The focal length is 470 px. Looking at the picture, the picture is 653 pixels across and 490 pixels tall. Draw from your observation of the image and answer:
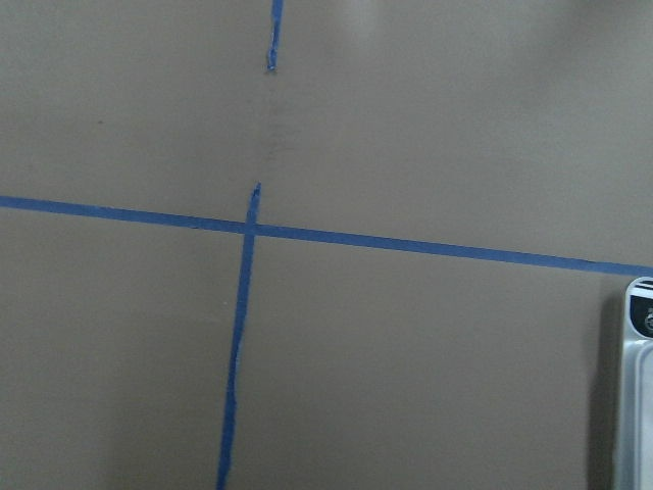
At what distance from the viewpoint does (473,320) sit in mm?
412

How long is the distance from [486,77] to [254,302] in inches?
11.79

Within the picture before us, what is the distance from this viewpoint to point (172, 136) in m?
0.425

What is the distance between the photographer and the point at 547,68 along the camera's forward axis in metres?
0.451

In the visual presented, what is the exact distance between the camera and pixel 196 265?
409 mm

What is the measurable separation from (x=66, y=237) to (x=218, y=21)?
0.783 ft

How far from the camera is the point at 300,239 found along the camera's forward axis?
16.41 inches

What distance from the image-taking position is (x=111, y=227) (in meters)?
0.411

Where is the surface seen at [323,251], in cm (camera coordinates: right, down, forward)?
(-0.3, 0.3, 41.6)

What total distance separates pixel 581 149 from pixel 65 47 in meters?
0.484

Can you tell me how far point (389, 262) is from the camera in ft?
1.368

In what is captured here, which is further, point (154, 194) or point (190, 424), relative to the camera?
point (154, 194)

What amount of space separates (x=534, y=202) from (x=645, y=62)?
0.184m

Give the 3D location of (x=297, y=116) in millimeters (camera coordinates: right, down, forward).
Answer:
(-27, -119, 433)

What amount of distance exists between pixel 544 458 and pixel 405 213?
23.6 cm

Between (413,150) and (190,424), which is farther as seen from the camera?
(413,150)

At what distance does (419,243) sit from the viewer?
0.421 m

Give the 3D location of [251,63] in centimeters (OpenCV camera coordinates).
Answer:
(-7.0, -17.0, 43.8)

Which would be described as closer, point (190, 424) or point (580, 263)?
point (190, 424)

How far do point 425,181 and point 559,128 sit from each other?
138mm

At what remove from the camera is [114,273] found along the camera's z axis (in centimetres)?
40.5
